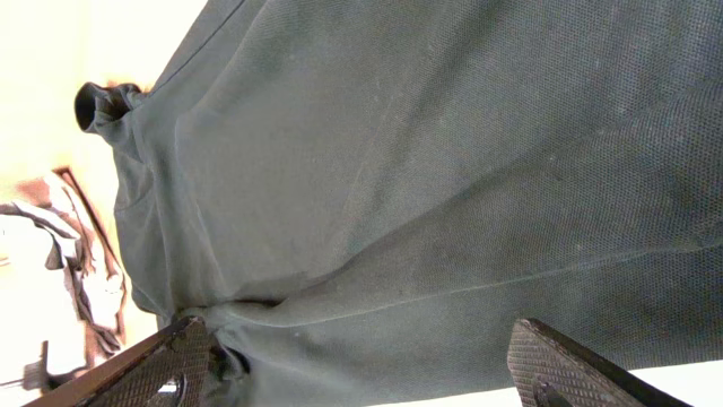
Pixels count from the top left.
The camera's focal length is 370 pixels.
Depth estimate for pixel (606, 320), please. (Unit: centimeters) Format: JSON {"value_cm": 14.2}
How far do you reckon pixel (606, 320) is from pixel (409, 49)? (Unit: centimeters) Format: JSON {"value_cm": 14.1}
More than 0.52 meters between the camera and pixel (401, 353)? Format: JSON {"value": false}
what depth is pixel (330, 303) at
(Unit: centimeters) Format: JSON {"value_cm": 23.8}
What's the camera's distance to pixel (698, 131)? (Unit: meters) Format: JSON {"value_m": 0.113}
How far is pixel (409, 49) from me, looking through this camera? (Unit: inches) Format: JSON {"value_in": 6.7}
